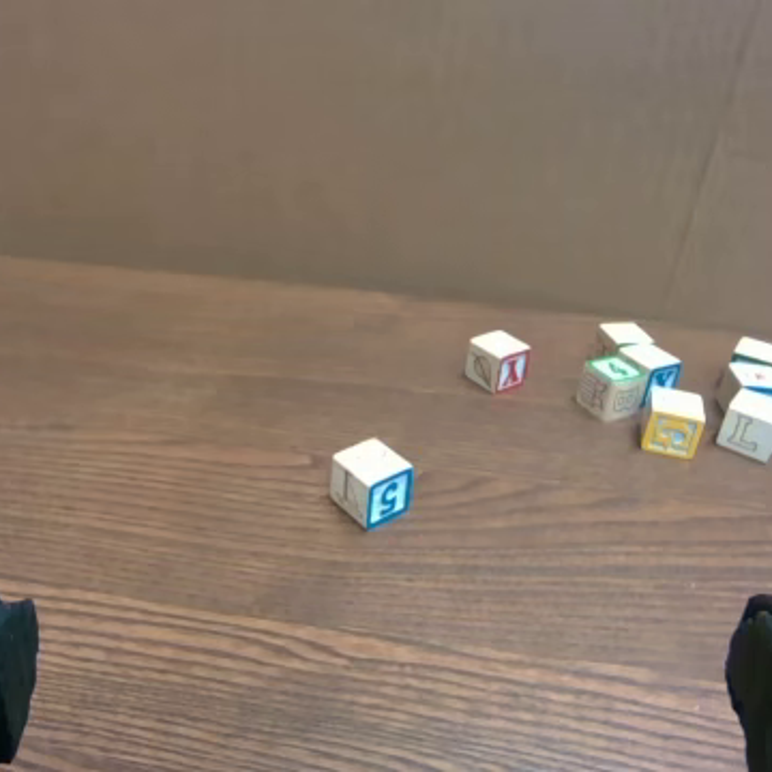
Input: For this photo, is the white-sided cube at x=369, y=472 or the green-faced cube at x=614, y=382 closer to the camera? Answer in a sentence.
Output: Pretty sure it's the white-sided cube.
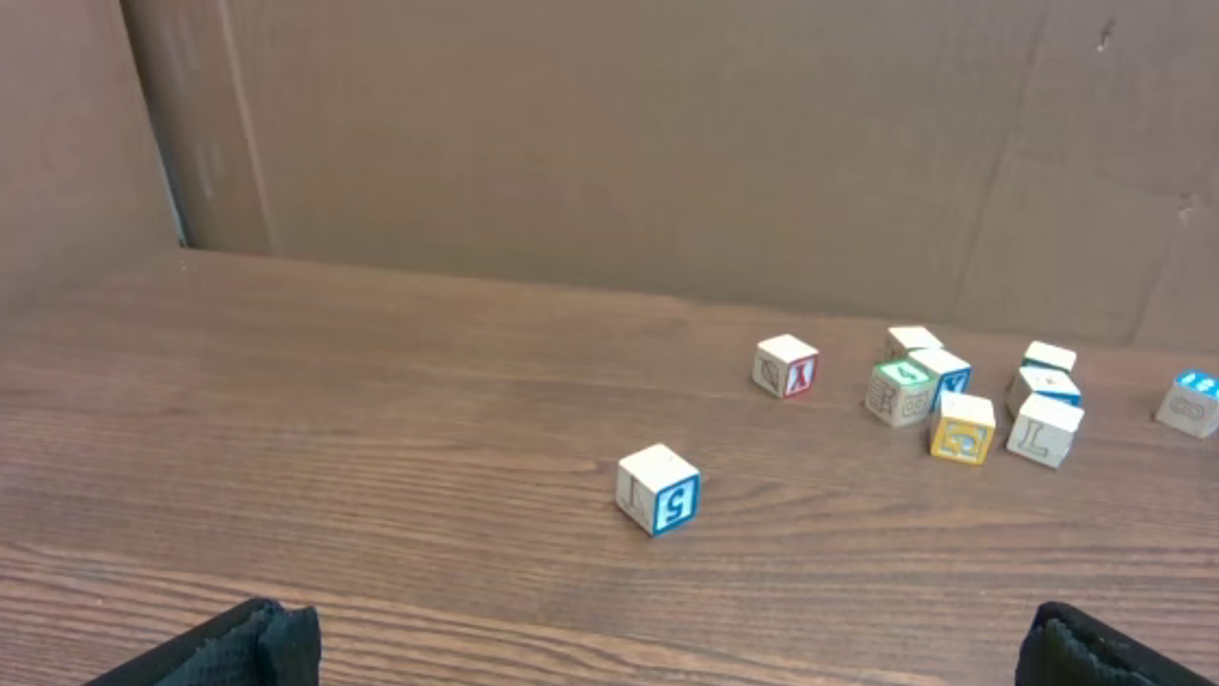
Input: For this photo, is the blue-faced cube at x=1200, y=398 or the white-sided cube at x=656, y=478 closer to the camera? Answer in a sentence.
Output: Pretty sure it's the white-sided cube.
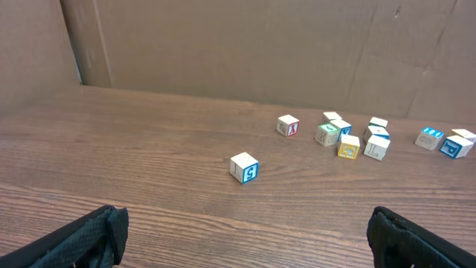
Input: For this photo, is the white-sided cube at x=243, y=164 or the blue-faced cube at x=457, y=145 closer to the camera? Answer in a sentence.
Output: Pretty sure it's the white-sided cube.
